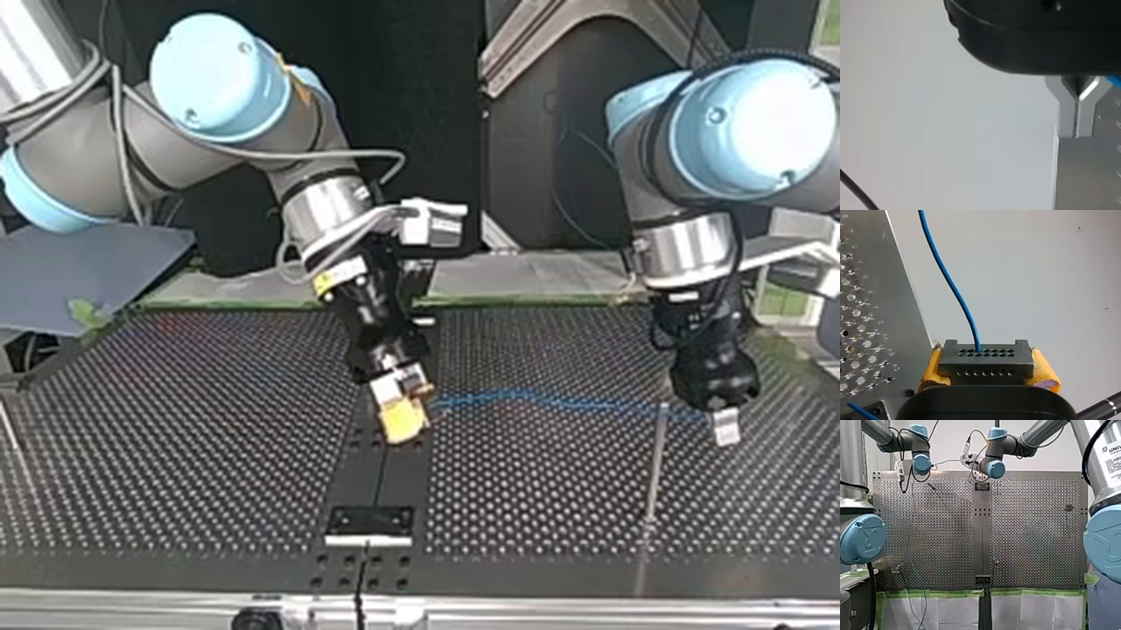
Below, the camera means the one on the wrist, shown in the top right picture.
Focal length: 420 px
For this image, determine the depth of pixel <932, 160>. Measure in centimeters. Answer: 35.4 cm
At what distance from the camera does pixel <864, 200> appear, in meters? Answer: 0.261 m
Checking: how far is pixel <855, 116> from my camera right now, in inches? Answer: 15.9 in
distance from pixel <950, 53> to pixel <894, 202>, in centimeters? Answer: 14.5 cm
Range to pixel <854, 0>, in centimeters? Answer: 49.2 cm
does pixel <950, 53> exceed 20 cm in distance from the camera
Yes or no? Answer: yes
